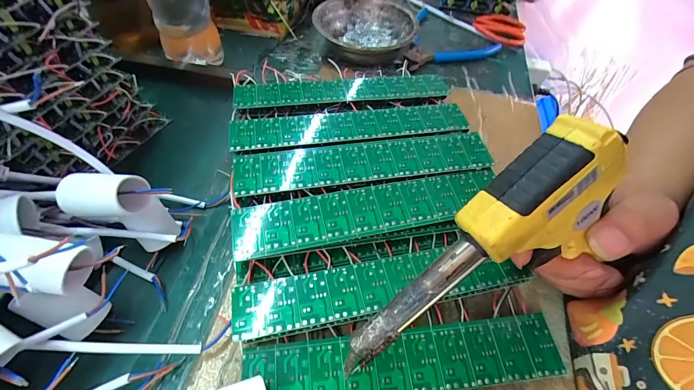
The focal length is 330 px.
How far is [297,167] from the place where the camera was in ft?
0.825

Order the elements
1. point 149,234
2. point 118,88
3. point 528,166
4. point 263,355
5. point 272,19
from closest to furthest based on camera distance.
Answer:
point 528,166 → point 263,355 → point 149,234 → point 118,88 → point 272,19

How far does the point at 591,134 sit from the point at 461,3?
1.481 feet

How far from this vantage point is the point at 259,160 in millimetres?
253

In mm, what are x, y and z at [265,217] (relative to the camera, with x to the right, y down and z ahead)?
(-56, 16, 230)

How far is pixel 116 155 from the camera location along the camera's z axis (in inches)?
12.24

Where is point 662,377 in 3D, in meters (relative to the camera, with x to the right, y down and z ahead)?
(0.163, 0.094, 0.172)

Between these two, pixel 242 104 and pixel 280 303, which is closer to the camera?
pixel 280 303

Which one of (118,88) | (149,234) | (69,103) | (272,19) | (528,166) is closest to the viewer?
(528,166)

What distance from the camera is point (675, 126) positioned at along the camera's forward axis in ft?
0.957

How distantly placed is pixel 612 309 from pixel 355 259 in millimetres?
159

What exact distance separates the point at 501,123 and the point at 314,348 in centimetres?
31.3

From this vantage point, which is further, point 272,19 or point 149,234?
point 272,19

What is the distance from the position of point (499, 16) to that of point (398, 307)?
509 millimetres

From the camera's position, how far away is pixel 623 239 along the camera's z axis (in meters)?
0.180

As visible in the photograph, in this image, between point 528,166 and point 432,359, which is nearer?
point 528,166

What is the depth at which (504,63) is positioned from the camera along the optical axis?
1.488 feet

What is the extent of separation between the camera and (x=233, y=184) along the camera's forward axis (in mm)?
240

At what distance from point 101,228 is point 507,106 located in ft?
1.349

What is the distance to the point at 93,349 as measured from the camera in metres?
0.191

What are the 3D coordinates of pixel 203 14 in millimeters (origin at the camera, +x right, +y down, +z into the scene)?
(-156, -197, 362)

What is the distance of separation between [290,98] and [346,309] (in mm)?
190

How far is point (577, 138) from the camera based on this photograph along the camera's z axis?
0.518 feet
